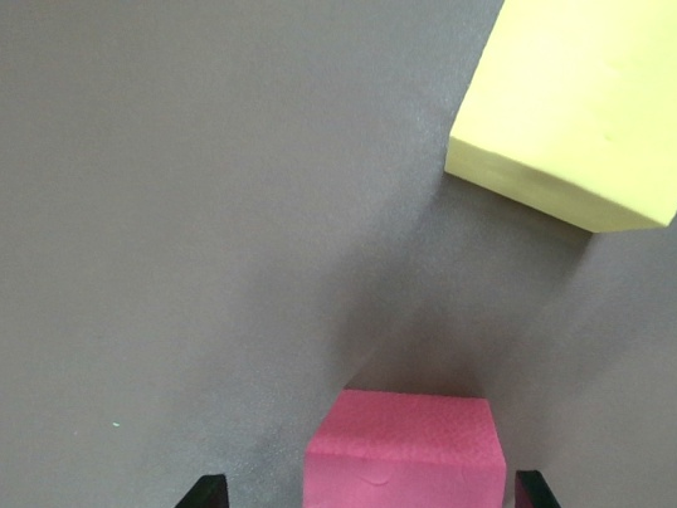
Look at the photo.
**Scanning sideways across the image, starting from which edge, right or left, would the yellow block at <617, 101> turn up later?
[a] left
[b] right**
a

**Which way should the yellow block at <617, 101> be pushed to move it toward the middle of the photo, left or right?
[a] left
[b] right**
a

